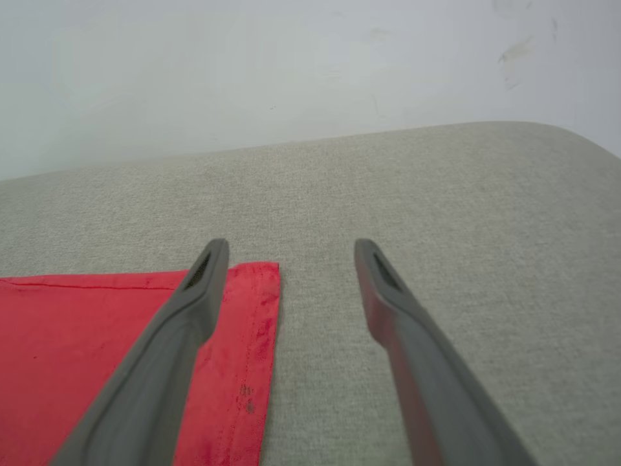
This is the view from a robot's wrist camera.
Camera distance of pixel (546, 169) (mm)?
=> ~281 mm
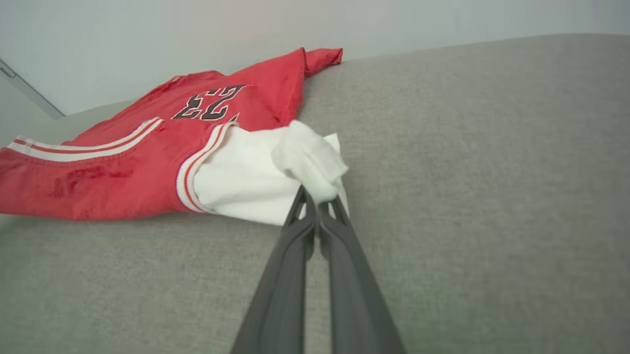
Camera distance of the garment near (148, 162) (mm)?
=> ~195 mm
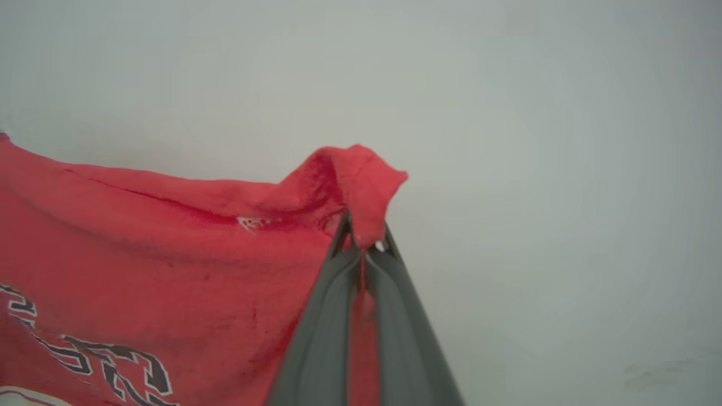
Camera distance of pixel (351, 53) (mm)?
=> ~258 mm
